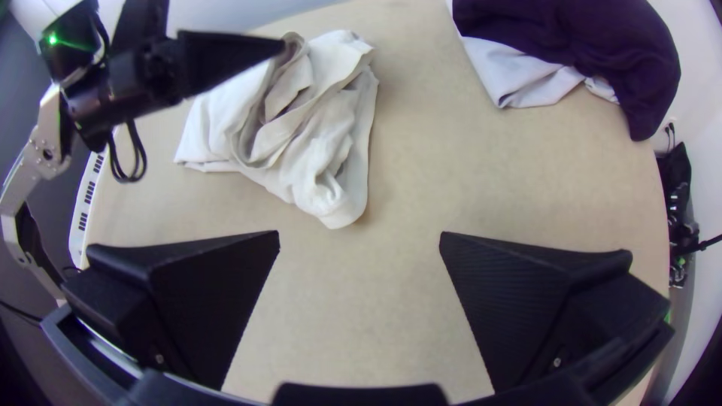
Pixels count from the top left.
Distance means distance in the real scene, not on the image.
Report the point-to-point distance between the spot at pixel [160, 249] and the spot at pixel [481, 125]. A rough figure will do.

about 0.24 metres

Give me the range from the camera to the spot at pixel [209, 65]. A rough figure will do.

about 0.15 metres

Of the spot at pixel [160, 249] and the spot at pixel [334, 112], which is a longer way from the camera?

the spot at pixel [334, 112]

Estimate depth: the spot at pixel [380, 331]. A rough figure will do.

about 0.18 metres

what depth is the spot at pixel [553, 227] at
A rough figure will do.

about 0.16 metres

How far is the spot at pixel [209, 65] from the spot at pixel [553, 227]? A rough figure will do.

about 0.29 metres

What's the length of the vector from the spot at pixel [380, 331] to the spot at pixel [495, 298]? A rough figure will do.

about 0.14 metres

